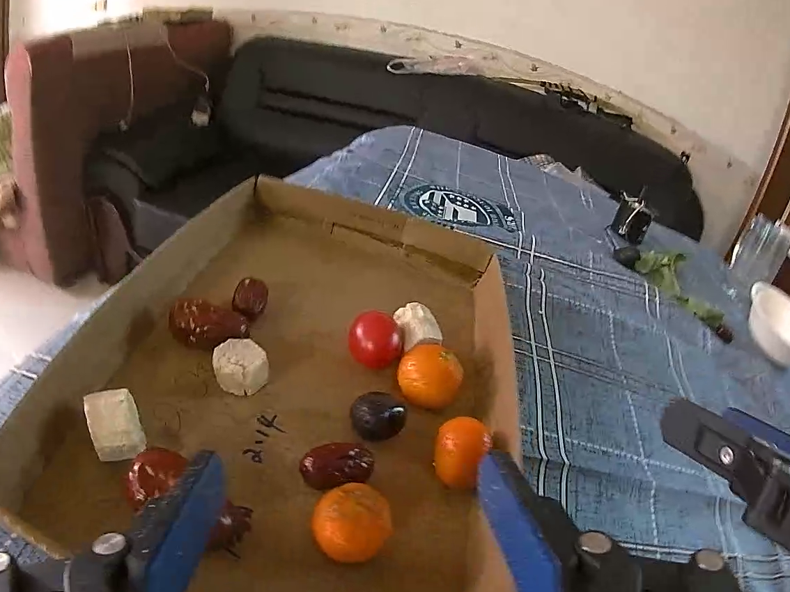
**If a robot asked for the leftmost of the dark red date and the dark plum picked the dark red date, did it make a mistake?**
no

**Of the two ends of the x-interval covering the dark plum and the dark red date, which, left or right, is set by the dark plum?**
right

